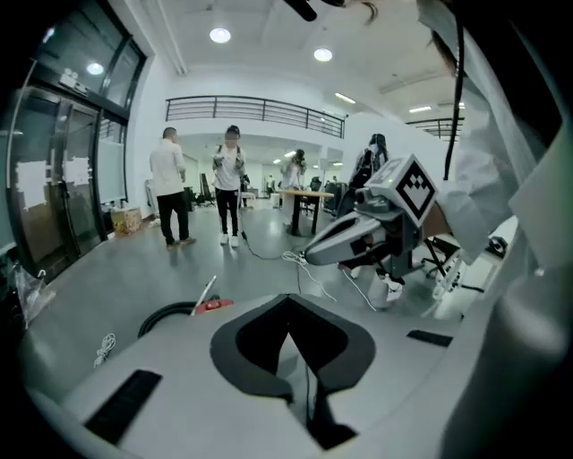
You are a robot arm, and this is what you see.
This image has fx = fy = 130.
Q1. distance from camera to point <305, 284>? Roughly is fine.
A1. Approx. 1.2 m

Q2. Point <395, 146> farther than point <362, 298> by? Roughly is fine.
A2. Approx. 2.1 m

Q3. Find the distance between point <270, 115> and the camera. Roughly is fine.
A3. Approx. 3.6 m

